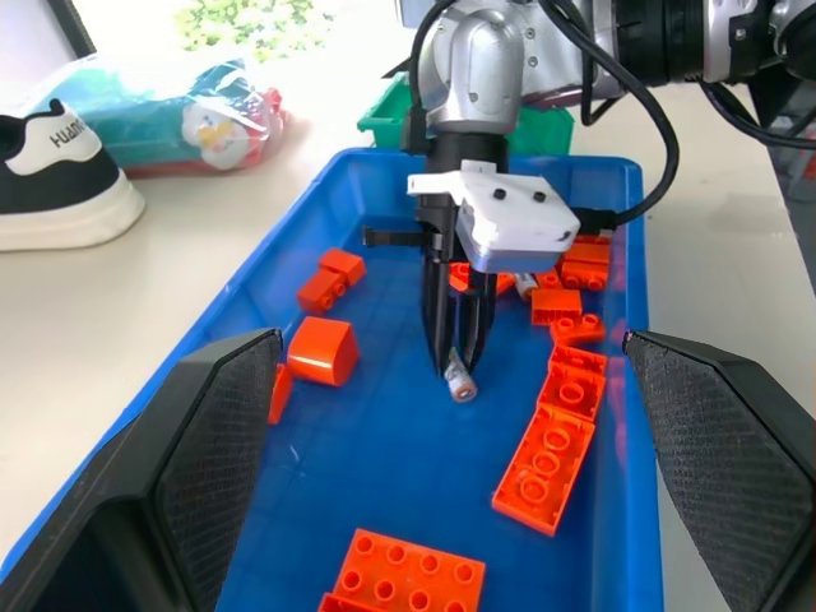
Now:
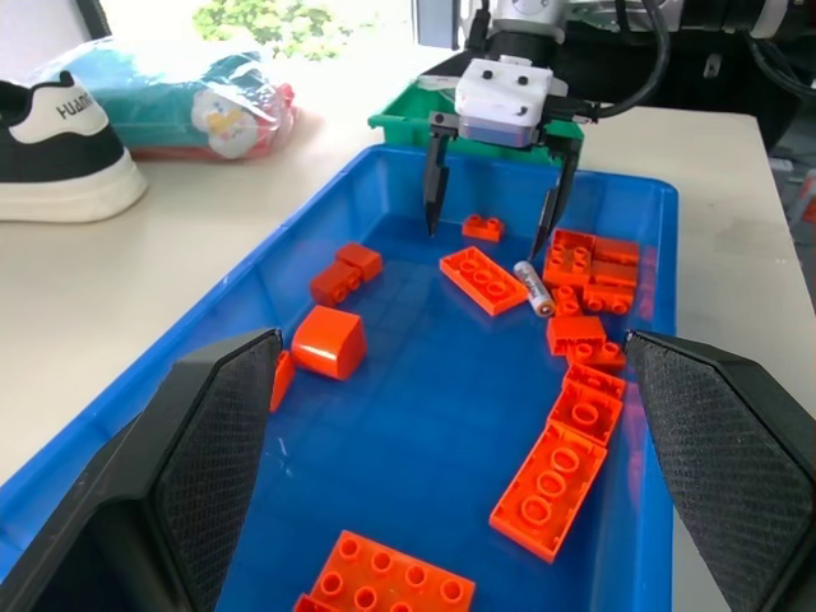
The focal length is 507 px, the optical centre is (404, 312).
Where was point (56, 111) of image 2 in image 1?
[50, 140]
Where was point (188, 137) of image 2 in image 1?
[180, 152]
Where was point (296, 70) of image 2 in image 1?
[281, 70]
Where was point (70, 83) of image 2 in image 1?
[61, 111]
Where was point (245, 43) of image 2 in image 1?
[229, 51]
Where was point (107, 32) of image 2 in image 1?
[91, 48]
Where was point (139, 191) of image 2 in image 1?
[138, 211]
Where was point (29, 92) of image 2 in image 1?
[22, 123]
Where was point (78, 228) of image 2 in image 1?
[84, 250]
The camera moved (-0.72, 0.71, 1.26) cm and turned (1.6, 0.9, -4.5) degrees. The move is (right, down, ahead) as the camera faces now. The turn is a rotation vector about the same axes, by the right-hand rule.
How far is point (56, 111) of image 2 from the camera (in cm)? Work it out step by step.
Match in image 1: (50, 140)
Lens distortion: small
Without the rotation = (50, 140) rotated by (-1.6, -0.9, 4.5) degrees = (56, 126)
Disparity in y = 126 - 111 = 15 px
Pixels from centre = 126 - 312 = -186 px
Depth = (focal length × move down - pixels from centre × move ahead) / disparity = (507 × 0.71 - (-186) × 1.26) / 15 = (359.97 - (-234.36)) / 15 = 594.33 / 15 = 39.6 cm
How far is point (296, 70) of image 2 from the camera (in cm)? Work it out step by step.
Match in image 1: (281, 70)
Lens distortion: small
Without the rotation = (281, 70) rotated by (-1.6, -0.9, 4.5) degrees = (293, 77)
Disparity in y = 77 - 70 = 7 px, too small to triangulate
Depth by eye ≈ 73.3 cm
